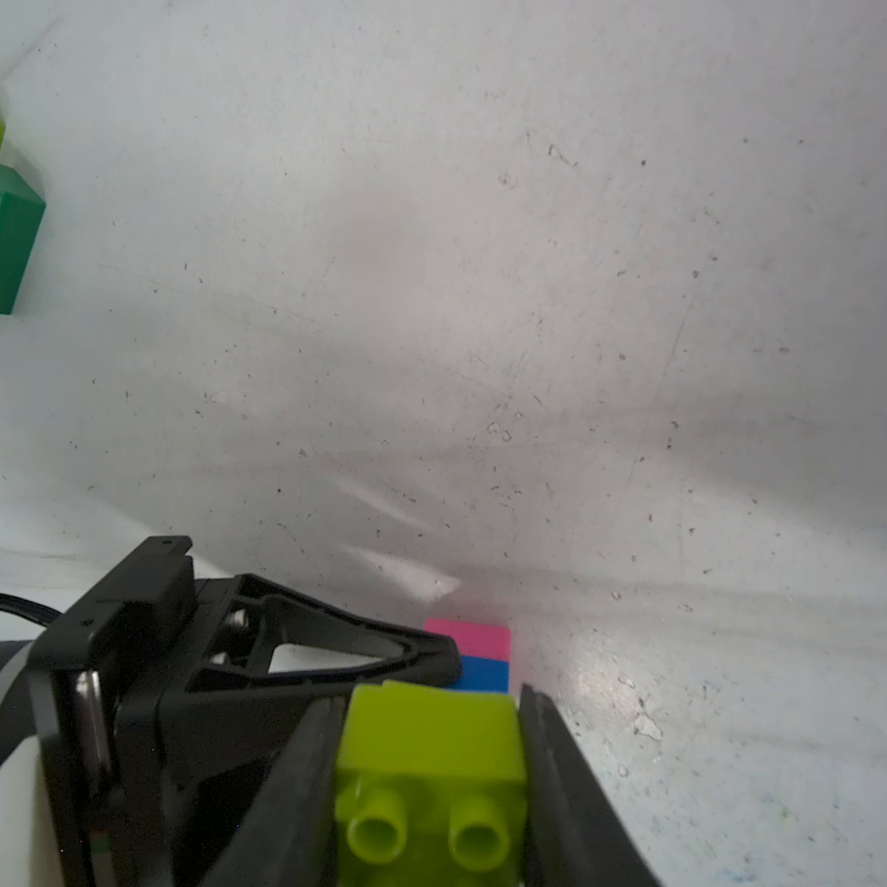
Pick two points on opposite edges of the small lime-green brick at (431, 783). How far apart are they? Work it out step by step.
True span ≈ 2.8 cm
Opposite edges: (335, 783), (528, 783)
Span in the image = 528 − 335 = 193 px
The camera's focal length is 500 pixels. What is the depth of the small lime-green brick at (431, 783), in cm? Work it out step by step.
Depth = focal length × true span / span in the image = 500 × 2.8 / 193 = 7.3 cm
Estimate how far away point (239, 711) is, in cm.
12.1
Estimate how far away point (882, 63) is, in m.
0.125
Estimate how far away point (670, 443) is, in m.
0.154
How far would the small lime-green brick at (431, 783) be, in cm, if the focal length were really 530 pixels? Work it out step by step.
Depth = focal length × true span / span in the image = 530 × 2.8 / 193 = 7.7 cm
